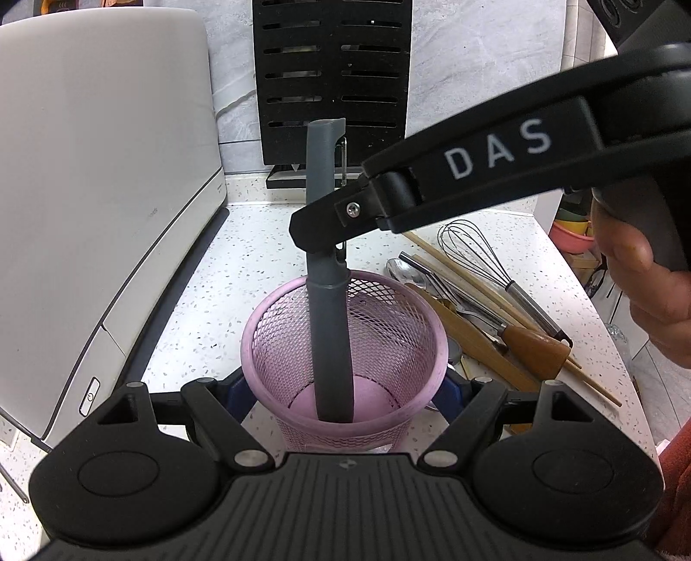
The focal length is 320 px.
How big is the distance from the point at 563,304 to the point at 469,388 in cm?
25.3

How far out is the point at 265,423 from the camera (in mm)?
198

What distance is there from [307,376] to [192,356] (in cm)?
11.6

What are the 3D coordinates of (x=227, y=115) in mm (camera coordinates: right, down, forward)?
(-150, -218, 347)

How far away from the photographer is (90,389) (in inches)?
6.23

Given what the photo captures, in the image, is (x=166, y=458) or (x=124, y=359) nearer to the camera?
(x=166, y=458)

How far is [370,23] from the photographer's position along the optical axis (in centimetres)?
23.6

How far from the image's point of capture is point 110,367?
0.184 m

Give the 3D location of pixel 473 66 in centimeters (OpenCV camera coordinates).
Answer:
(15.2, -26.4, 29.5)

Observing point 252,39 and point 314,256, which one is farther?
point 252,39

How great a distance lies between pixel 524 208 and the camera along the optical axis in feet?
1.333

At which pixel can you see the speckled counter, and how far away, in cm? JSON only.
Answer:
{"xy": [259, 242], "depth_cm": 35.3}

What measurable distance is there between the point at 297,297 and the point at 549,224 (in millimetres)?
1113

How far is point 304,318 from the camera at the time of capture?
6.40 inches

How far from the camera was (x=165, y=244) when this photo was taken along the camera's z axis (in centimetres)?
26.3

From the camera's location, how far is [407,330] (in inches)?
6.04

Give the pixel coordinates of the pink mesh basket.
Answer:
[277, 345]

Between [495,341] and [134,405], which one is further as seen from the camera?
[495,341]

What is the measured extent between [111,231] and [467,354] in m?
0.284
